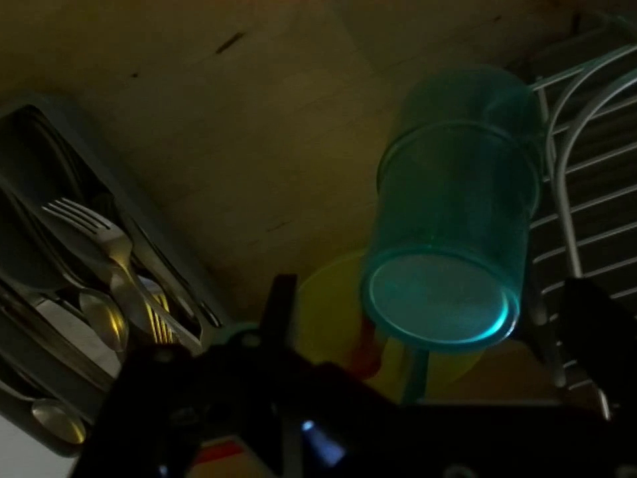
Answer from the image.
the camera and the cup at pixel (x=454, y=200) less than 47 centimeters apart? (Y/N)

Y

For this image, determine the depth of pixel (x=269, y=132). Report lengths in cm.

34.1 centimeters.

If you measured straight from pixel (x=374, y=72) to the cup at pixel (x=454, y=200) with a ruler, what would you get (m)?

Estimated: 0.148 meters.

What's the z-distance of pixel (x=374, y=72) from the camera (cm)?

31.5 centimeters.

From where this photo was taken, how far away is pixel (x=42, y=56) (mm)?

That's 317 millimeters.

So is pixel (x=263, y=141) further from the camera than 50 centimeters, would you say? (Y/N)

N

